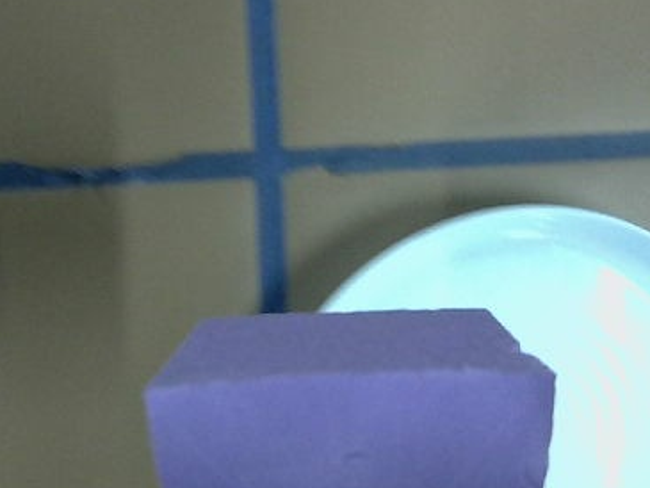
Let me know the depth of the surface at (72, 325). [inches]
11.0 inches
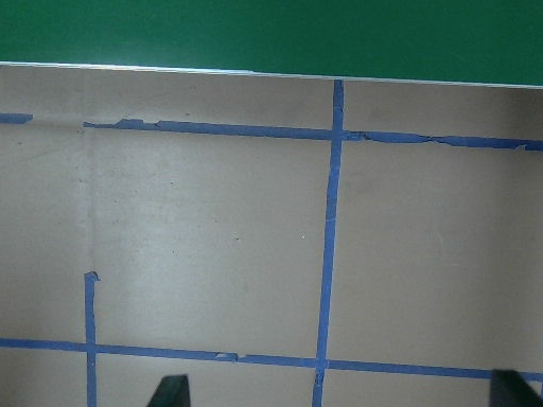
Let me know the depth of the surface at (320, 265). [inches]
19.5 inches
